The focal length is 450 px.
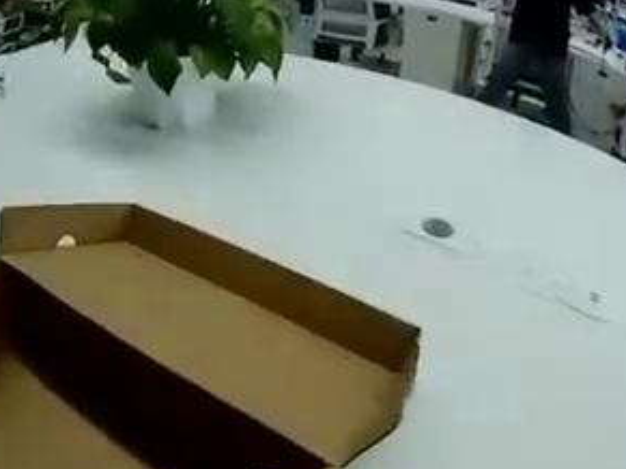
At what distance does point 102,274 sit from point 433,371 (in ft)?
0.928

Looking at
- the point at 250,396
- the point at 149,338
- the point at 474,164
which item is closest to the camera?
the point at 250,396

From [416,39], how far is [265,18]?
258.7cm

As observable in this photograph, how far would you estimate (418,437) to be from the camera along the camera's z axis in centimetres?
30.6

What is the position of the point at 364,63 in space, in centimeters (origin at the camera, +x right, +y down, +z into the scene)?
(44.3, -132.0, 334.1)

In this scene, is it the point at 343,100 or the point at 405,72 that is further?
the point at 405,72

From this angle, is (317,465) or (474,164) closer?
(317,465)

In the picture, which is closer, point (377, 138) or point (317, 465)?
point (317, 465)

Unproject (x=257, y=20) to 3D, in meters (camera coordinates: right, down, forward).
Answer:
(-0.071, -0.331, 0.641)

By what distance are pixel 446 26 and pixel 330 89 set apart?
232.7cm

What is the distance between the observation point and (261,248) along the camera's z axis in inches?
18.57

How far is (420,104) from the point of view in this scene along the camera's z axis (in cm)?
90.7

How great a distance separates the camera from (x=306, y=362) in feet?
0.992

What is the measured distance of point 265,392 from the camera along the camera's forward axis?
0.243 meters

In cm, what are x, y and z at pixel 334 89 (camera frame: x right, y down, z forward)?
(5.5, -30.9, 93.5)

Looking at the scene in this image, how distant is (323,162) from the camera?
2.111ft

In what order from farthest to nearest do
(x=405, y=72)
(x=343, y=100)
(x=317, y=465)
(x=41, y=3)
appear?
1. (x=41, y=3)
2. (x=405, y=72)
3. (x=343, y=100)
4. (x=317, y=465)

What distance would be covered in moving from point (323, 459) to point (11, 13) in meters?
6.280

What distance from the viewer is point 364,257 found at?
47.5 centimetres

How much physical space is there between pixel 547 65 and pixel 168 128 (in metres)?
2.517

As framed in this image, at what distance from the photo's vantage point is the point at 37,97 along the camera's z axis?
2.888 ft

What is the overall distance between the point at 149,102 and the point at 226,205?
29.7cm

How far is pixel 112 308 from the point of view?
27.9 centimetres
